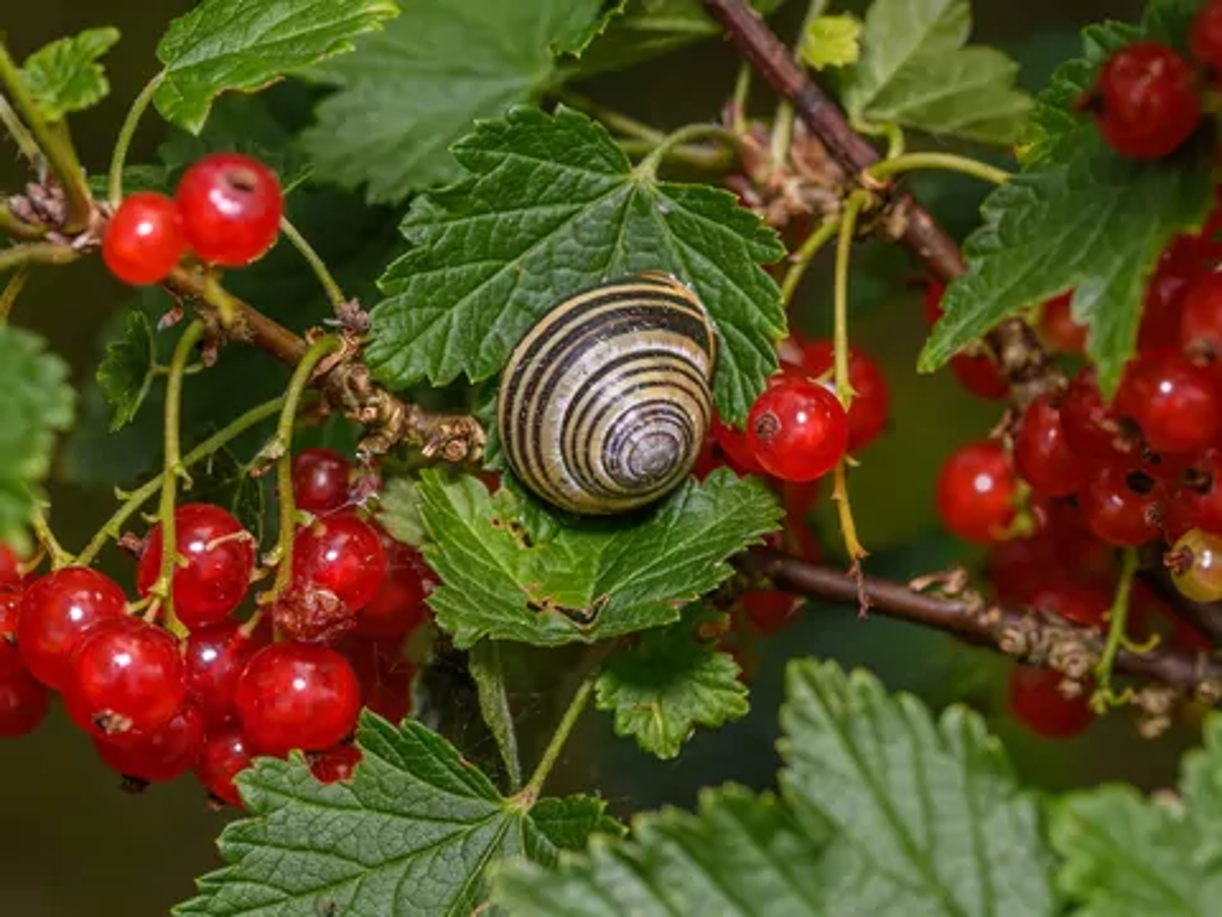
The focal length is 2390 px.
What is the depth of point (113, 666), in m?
0.189
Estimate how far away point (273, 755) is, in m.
0.203
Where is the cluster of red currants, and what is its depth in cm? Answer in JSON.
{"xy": [197, 220], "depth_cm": 18.5}
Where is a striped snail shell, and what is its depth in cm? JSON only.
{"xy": [609, 396], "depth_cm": 20.8}
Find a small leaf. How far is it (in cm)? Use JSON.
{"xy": [561, 250], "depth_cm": 21.5}
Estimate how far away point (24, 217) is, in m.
0.191
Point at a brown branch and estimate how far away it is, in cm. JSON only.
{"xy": [342, 383], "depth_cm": 20.8}
